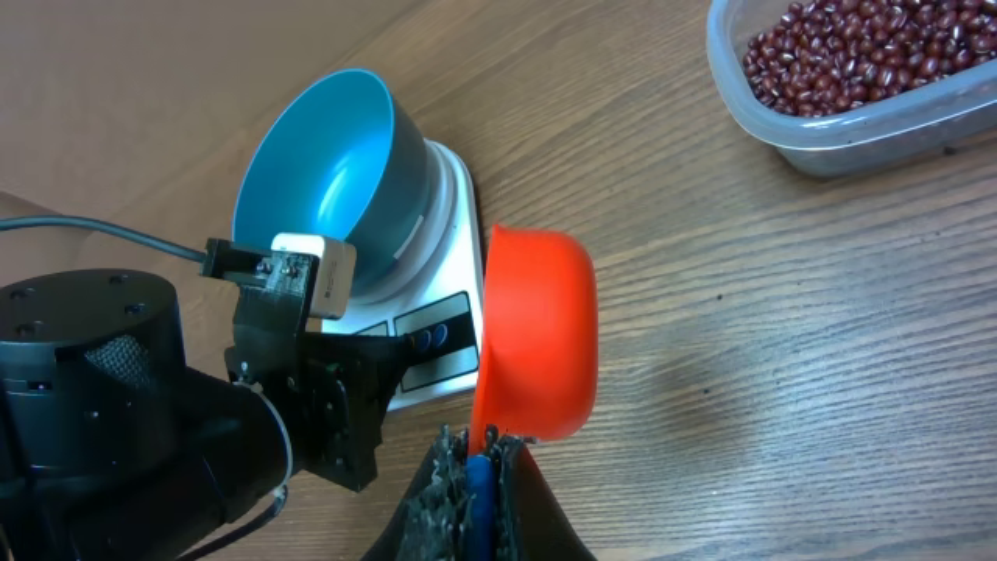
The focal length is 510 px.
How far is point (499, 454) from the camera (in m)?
0.083
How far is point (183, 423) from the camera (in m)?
0.194
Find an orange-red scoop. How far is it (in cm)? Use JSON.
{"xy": [538, 373], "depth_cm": 12.2}
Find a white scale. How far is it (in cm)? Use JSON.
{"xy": [430, 289], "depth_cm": 36.4}
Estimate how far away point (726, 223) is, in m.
0.287
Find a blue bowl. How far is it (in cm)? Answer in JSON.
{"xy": [334, 181], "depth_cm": 43.0}
